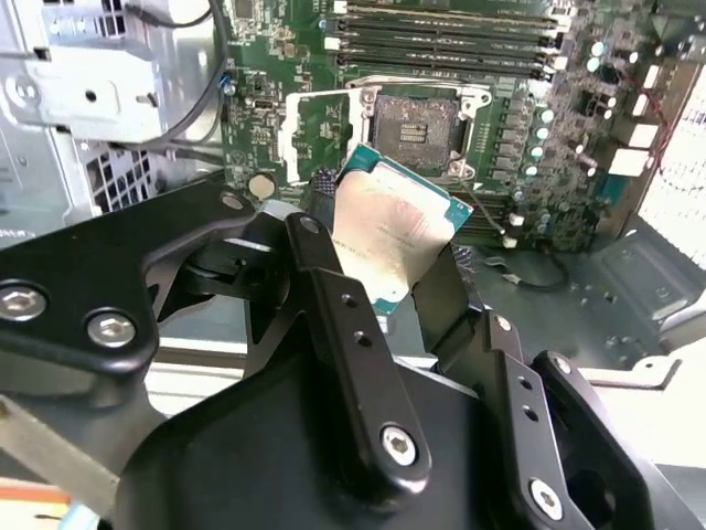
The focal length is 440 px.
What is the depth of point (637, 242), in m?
0.30
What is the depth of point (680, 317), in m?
0.24
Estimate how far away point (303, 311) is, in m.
0.09
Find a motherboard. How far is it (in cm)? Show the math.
Position in the image: (519, 104)
Endpoints: (222, 125), (667, 125)
Size in pixels = 667 - 222 = 445 px
True size ≈ 30.8 cm
Depth = focal length × true size / size in pixels = 440 × 30.8 / 445 = 30.5 cm
